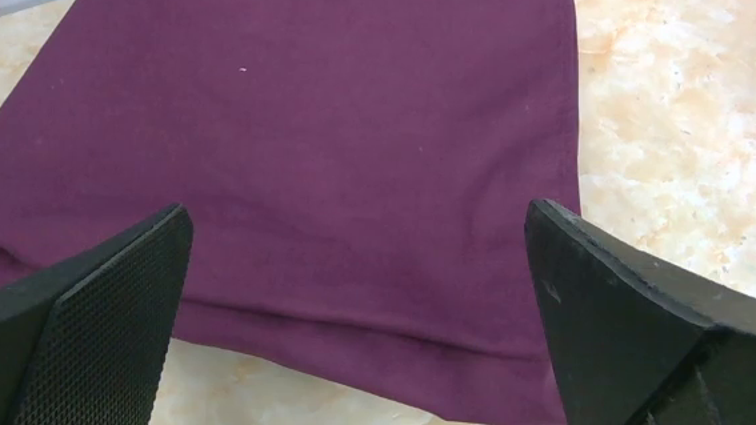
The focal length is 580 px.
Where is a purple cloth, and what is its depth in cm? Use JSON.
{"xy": [303, 79], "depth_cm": 39.3}
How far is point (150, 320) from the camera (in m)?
0.12
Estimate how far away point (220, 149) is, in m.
0.36
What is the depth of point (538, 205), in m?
0.14
